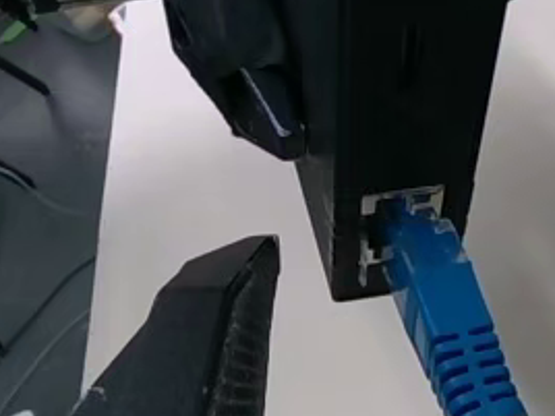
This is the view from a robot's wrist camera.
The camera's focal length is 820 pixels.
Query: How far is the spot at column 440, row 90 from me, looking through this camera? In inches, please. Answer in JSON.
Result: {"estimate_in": 4.3}
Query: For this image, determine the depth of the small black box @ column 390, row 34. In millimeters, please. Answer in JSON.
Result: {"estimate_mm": 101}
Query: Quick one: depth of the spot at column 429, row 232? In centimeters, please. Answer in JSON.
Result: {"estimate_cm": 11.8}
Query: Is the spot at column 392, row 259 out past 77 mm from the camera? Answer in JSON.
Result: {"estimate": true}
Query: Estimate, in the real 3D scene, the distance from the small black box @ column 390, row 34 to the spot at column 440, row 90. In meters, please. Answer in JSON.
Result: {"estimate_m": 0.012}
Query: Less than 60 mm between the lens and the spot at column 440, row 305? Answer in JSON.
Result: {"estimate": false}
